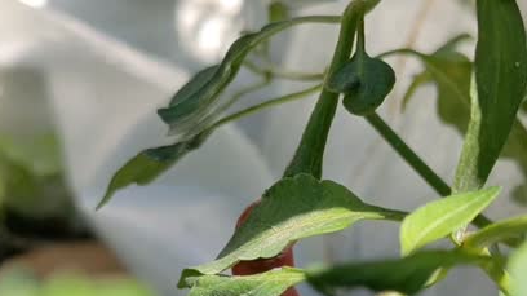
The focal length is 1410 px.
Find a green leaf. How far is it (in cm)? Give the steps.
Pixel: (292, 221)
Edge pixels: (178, 283), (403, 213)
Span in pixels = √((403 − 178)² + (283 − 213)²) = 236 px
Actual span ≈ 6.5 cm
Depth = focal length × actual span ÷ span in pixels = 1410 × 6.5 ÷ 236 = 38.8 cm
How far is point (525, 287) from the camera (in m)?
0.30
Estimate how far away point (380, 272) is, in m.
0.32
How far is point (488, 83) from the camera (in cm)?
38.5
